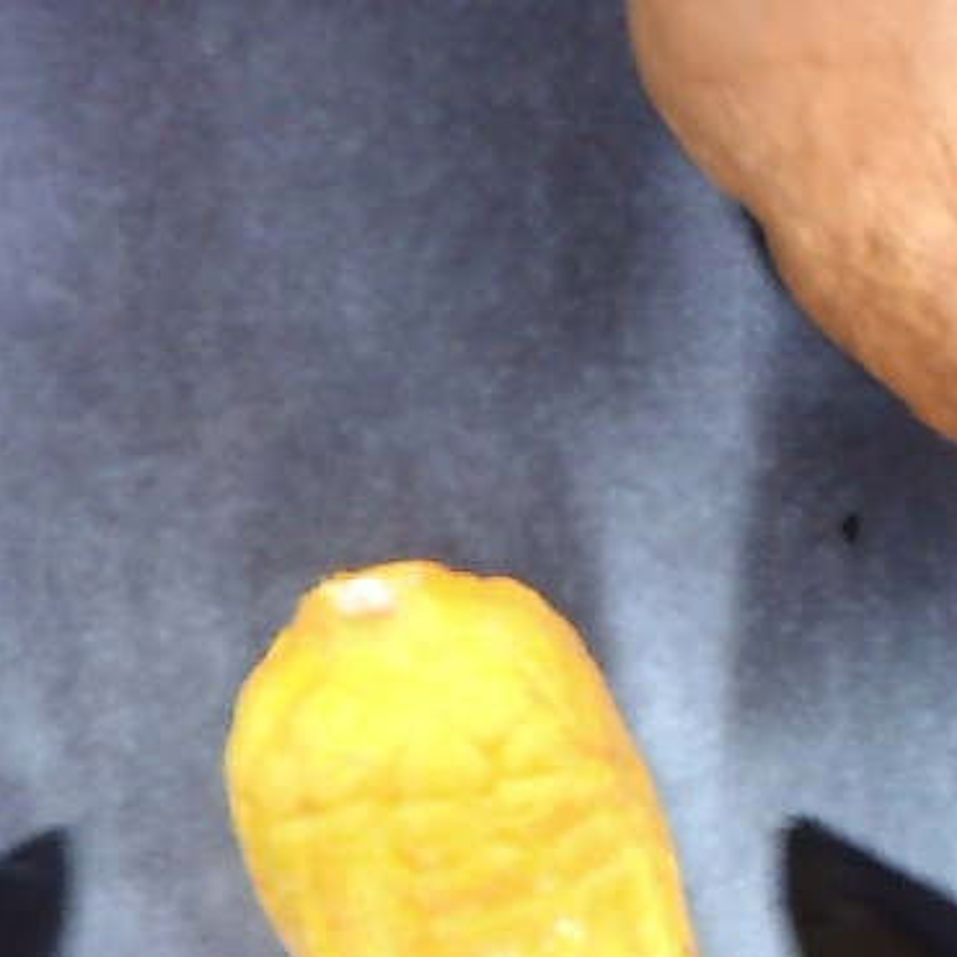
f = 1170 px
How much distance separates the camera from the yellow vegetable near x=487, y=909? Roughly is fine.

11 cm

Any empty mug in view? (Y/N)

N

